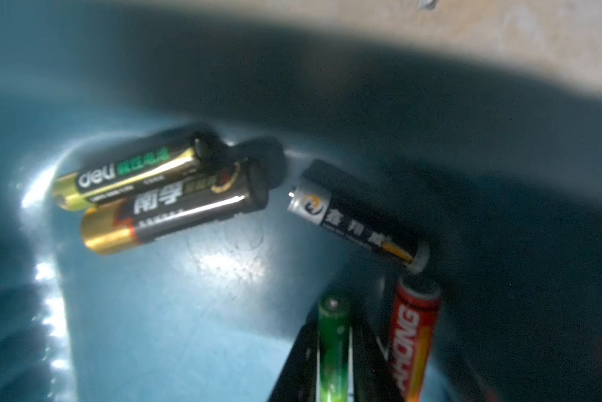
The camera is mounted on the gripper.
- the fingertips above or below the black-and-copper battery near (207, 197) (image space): below
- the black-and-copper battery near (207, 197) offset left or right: 3 cm to the left
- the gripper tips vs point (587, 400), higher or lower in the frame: higher
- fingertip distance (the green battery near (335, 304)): 2 cm
